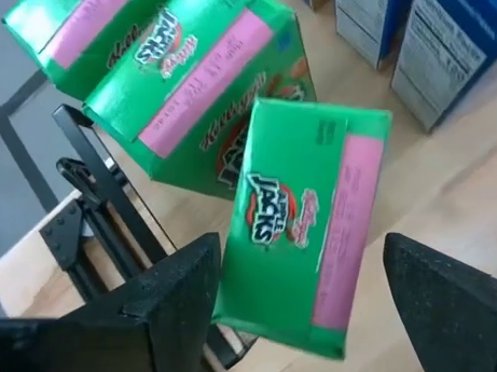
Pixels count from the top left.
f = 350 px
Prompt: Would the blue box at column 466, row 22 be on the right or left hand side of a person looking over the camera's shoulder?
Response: right

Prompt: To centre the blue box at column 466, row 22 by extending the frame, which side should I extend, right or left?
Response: right

